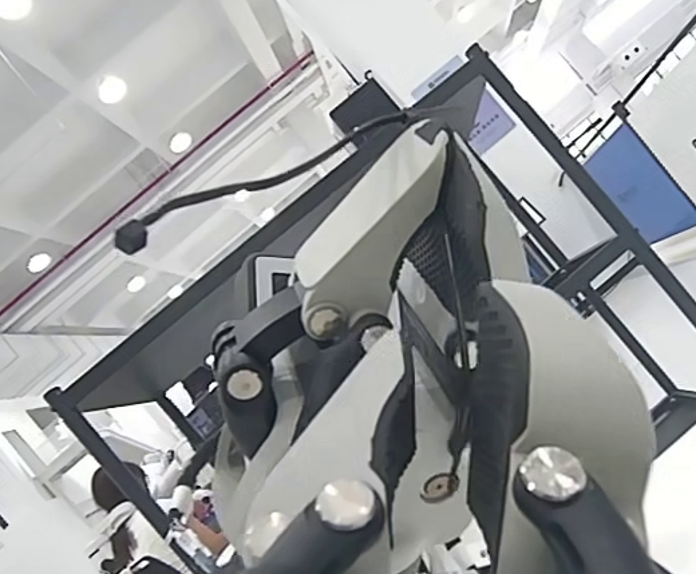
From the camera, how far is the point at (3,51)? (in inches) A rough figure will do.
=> The camera is 132 inches from the point at (3,51).
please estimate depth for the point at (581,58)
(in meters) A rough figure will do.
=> Maybe 4.81 meters.
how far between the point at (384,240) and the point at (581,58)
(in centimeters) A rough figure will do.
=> Best guess: 529 centimeters.
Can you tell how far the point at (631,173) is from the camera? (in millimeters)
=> 4061 millimeters, roughly.
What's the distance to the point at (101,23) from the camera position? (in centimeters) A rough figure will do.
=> 367 centimeters or so.
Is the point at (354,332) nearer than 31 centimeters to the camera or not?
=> yes
